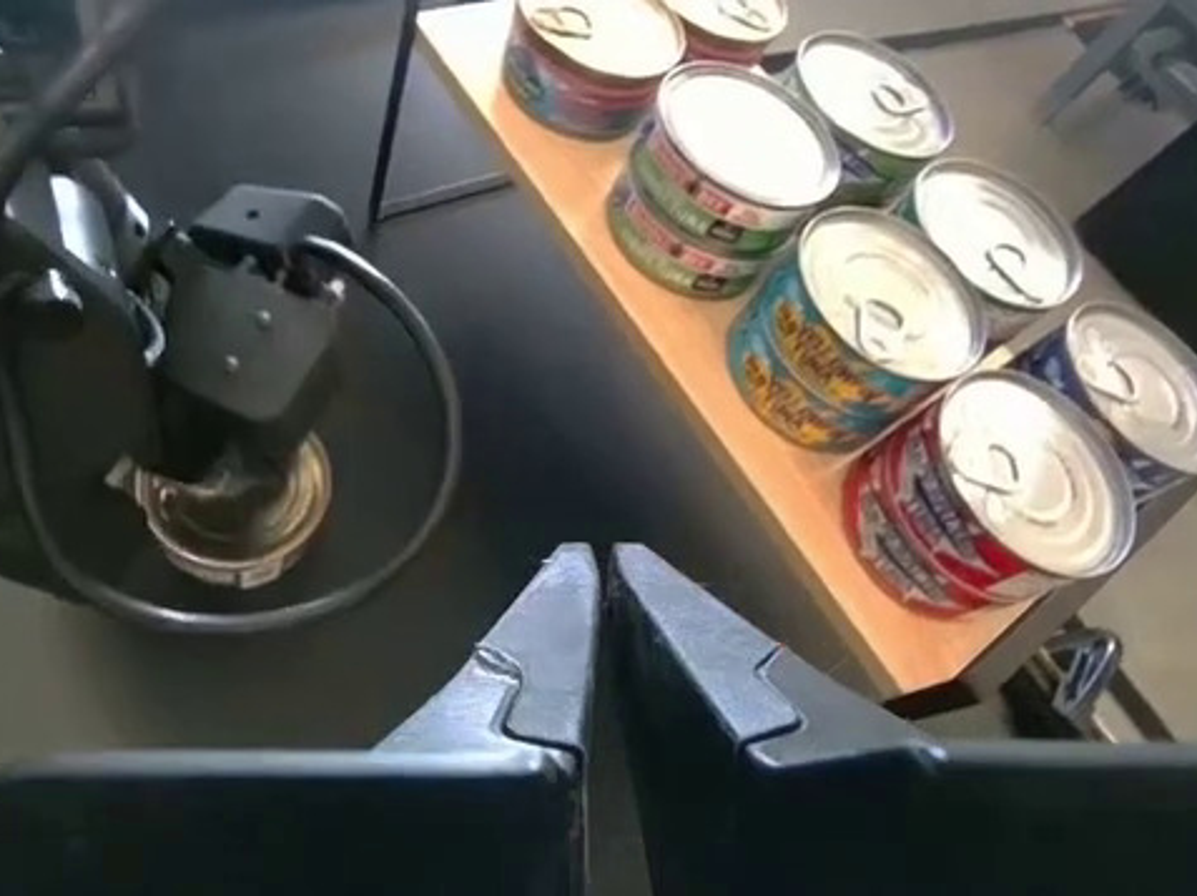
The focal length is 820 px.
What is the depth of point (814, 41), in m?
0.40
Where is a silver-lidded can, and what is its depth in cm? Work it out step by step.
Location: (982, 214)
Edge pixels: (939, 161), (1049, 308)
Span in the image = √((1049 − 939)² + (308 − 161)²) = 184 px
Physical span ≈ 8.4 cm
Distance = focal length × physical span ÷ span in the image = 820 × 8.4 ÷ 184 = 37.4 cm
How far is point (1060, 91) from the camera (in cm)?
271.5
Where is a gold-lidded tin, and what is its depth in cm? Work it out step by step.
Location: (736, 154)
Edge pixels: (653, 119), (823, 204)
Span in the image = √((823 − 653)² + (204 − 119)²) = 190 px
Physical span ≈ 7.9 cm
Distance = focal length × physical span ÷ span in the image = 820 × 7.9 ÷ 190 = 34.1 cm
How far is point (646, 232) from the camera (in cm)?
36.1
